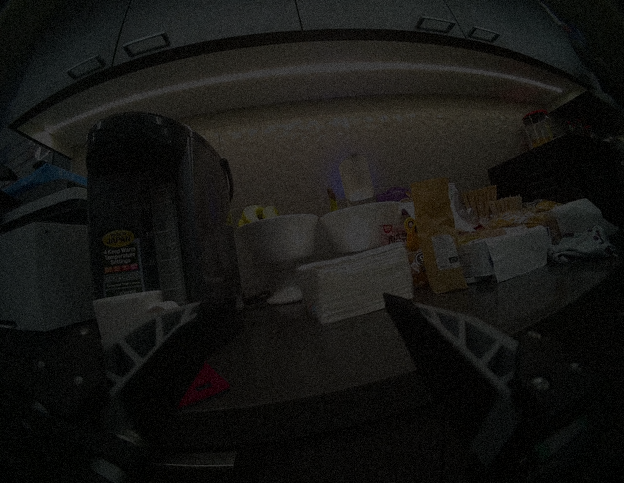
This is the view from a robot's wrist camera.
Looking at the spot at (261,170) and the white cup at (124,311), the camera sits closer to the white cup at (124,311).
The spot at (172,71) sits 21.3 inches from the camera.
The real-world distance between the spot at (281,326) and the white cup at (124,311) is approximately 9.1 inches.
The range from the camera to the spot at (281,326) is 15.2 inches.
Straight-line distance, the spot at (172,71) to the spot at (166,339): 28.7 inches.
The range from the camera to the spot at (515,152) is 35.0 inches.
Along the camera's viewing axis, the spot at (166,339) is 2.7 inches out.
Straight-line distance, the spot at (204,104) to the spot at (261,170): 11.6 inches.
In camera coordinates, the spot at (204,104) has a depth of 29.3 inches.
